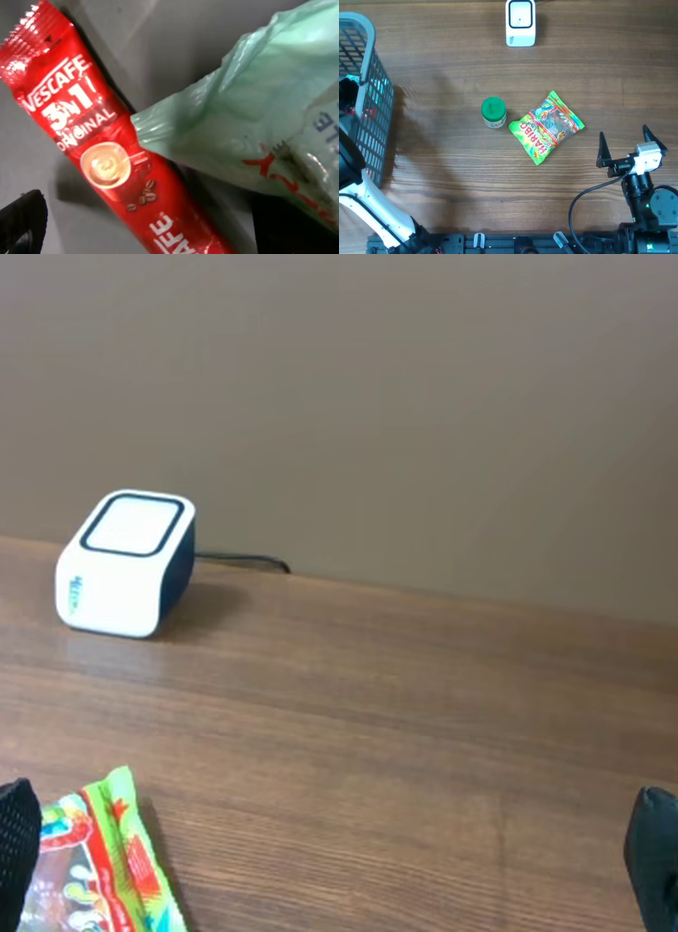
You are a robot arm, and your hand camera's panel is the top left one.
Measured from the fingertips in the gripper frame, the red coffee sachet at column 96, row 151 lies 1.8cm left, 2.2cm up and 0.1cm forward.
